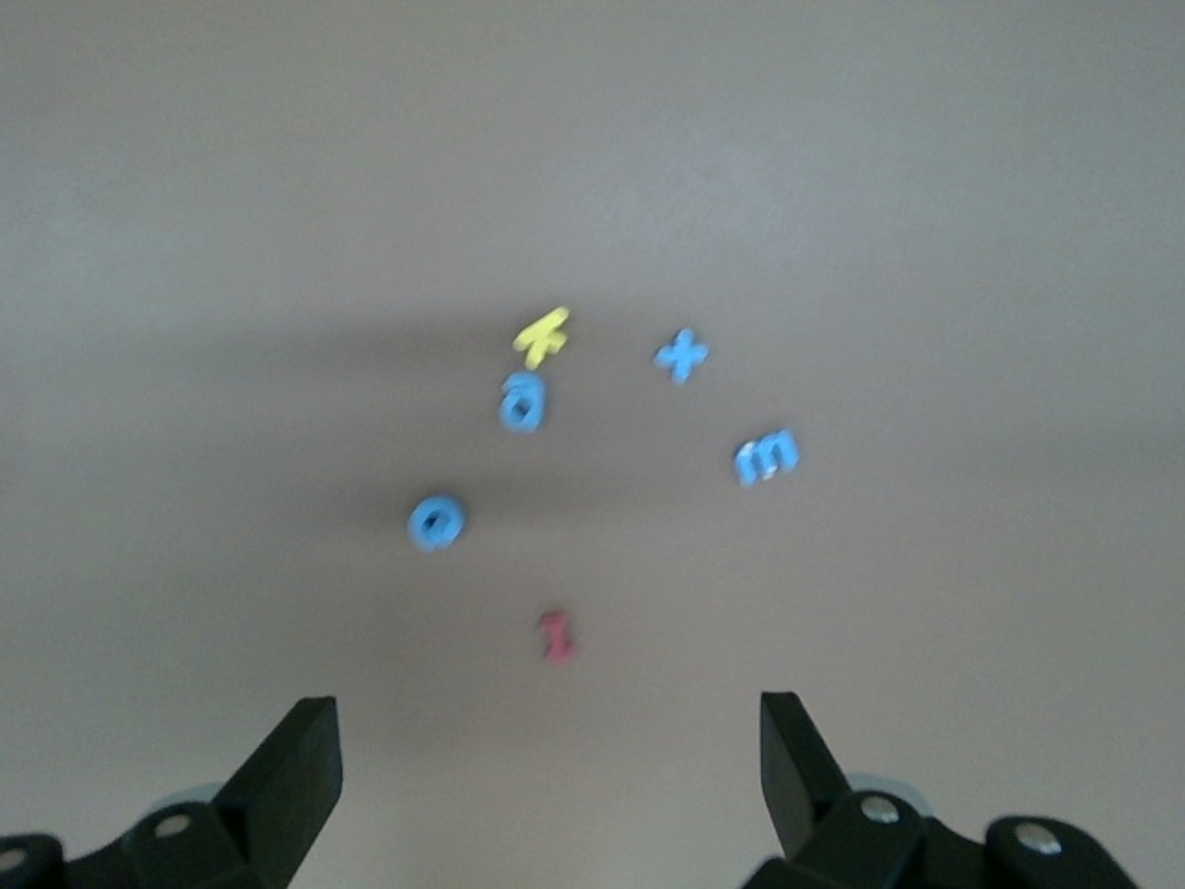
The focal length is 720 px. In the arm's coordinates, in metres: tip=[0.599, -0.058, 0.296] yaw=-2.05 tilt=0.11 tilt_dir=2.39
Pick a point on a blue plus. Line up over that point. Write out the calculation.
Blue plus: pixel (686, 352)
Spot straight below the gripper: (588, 436)
Gap right in the image ~ 0.061 m
Gap up in the image ~ 0.052 m
Image right, in the arm's axes = (cos(yaw), sin(yaw)) = (cos(-2.05), sin(-2.05)) = (-0.461, -0.887)
Image up, in the arm's axes = (-sin(yaw), cos(yaw)) = (0.887, -0.461)
Move = gap right * image right + gap up * image up = 0.061 * (-0.461, -0.887) + 0.052 * (0.887, -0.461) = (0.018, -0.078) m
New position = tip + move = (0.599, -0.058) + (0.018, -0.078) = (0.617, -0.136) m
Length of the move = sqrt(0.018**2 + (-0.078)**2) = 0.080 m
Already lined up (within 0.02 m)? 0.080 >= 0.02, so no
